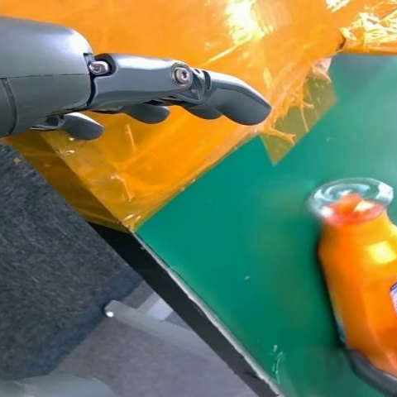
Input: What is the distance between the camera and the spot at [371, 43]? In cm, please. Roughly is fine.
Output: roughly 30 cm
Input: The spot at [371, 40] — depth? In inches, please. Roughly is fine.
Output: roughly 12 in
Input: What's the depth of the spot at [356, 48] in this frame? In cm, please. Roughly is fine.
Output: roughly 30 cm
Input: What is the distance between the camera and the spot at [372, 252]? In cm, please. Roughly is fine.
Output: roughly 33 cm
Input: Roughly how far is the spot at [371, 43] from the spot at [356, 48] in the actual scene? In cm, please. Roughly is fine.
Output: roughly 1 cm
